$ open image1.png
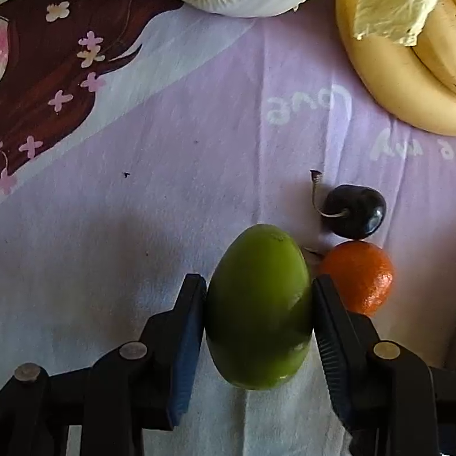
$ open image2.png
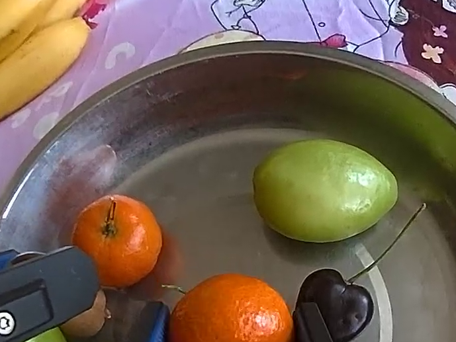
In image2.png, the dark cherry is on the right.
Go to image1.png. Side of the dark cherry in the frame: right.
